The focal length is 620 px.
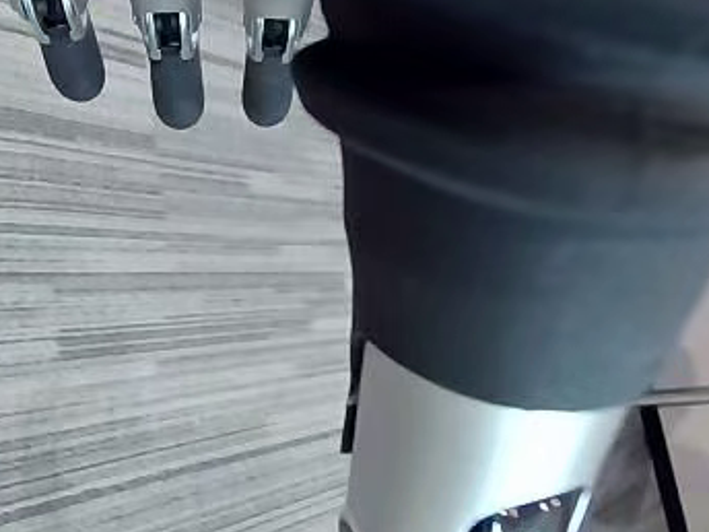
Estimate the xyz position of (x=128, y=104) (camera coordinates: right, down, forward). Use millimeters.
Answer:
(-275, -195, 716)

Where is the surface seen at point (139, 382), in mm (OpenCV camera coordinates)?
(-241, 128, 688)

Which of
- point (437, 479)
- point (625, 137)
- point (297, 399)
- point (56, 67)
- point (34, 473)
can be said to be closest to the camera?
point (625, 137)

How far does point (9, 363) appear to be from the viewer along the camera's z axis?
23.03 inches

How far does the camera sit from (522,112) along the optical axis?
0.209ft

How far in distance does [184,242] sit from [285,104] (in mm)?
622

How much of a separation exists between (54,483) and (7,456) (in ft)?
0.181

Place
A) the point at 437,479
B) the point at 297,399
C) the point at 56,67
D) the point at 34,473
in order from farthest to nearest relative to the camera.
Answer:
the point at 297,399, the point at 34,473, the point at 56,67, the point at 437,479

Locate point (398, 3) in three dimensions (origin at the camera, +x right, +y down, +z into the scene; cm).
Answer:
(0.4, -2.7, 6.2)

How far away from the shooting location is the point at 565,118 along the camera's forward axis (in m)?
0.064

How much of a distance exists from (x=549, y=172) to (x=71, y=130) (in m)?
0.696

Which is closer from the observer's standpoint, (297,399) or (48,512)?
(48,512)

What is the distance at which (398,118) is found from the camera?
2.63 inches

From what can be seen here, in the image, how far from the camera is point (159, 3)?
5.29 inches

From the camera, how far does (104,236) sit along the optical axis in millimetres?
673

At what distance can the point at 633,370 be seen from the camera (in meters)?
0.085

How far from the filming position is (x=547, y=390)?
0.084 metres

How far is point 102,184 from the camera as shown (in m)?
0.678

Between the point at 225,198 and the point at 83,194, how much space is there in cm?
19.6

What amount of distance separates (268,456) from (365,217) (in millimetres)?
776

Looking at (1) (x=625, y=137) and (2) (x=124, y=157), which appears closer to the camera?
(1) (x=625, y=137)

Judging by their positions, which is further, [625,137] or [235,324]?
[235,324]
